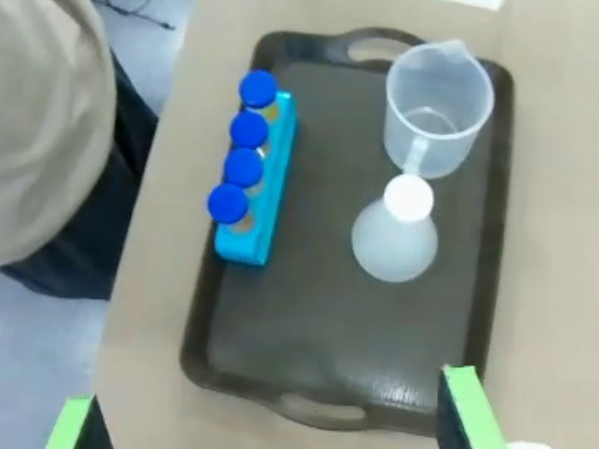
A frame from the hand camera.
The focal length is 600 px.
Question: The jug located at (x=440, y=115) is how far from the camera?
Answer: 64.1 centimetres

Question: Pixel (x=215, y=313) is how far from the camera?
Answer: 59.8 centimetres

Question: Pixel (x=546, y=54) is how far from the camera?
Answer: 65.2 centimetres

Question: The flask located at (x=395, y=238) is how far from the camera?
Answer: 50.4 centimetres

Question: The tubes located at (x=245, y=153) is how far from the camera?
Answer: 51.6 centimetres

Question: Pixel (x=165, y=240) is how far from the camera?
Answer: 62.5 centimetres

